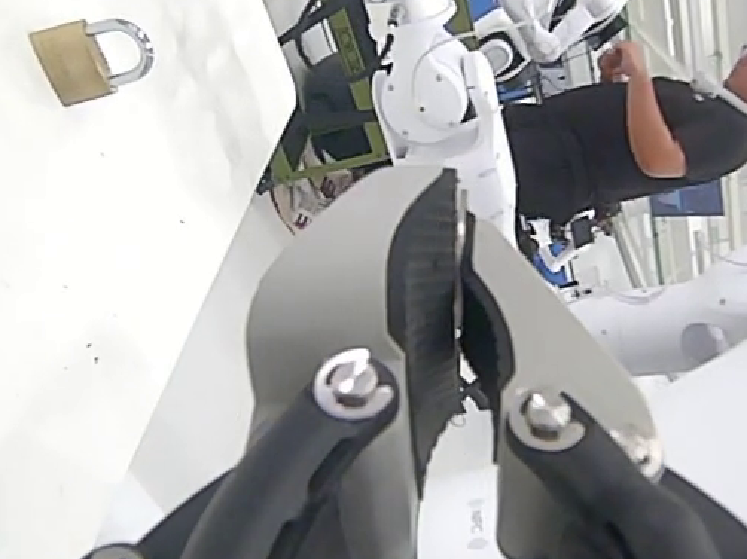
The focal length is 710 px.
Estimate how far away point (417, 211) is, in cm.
11.6
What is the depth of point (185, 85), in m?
0.577
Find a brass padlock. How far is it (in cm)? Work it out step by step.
Pixel: (67, 49)
Opposite edges: (85, 21), (105, 94)
Size in pixels = √((105 − 85)² + (94 − 21)²) = 76 px
Physical size ≈ 4.2 cm
Distance from the camera = focal length × physical size ÷ size in pixels = 710 × 4.2 ÷ 76 = 39.2 cm
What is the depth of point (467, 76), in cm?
62.8
